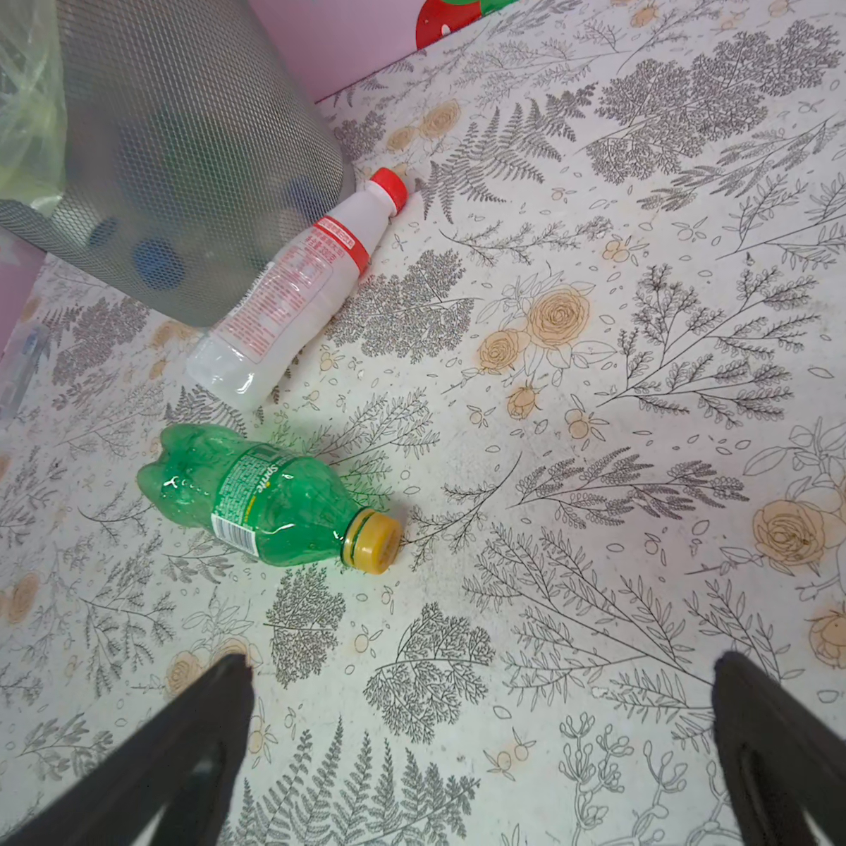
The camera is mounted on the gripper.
Q: If you push the red cap at 385,178 sideways from its right side, as seen from the camera, does it move toward the gripper or away from the gripper?
A: Away from the gripper.
Q: So that the arms' paths don't cross, which object should the left-hand arm in the image handle, the white plastic bottle at 248,347 or the yellow cap at 375,533?
A: The white plastic bottle.
Q: When packing items in order from the camera's right side to its left side, would the gripper be packed before the yellow cap at 375,533?
A: Yes.
Q: With the camera turning leftward, would whatever is at the centre of the current view leave the shot earlier or later than the white plastic bottle at 248,347?
A: Earlier.
